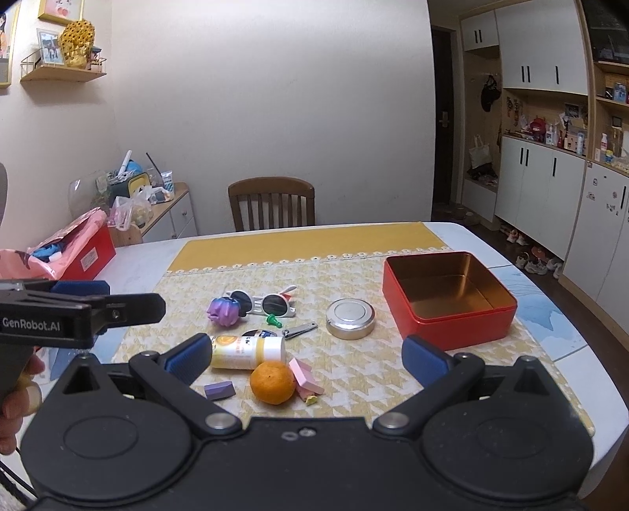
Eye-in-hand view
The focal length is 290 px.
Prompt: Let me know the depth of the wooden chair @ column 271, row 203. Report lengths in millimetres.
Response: 1373

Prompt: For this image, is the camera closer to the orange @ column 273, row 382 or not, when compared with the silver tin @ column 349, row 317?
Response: yes

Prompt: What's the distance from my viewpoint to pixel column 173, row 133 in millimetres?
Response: 1206

